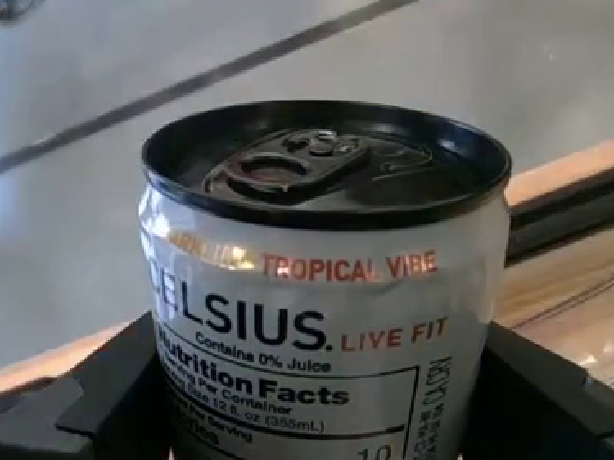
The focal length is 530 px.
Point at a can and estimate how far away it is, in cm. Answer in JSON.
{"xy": [326, 220], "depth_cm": 5.9}
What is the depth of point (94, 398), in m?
0.066
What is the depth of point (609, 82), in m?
1.302
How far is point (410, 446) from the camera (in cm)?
7.2
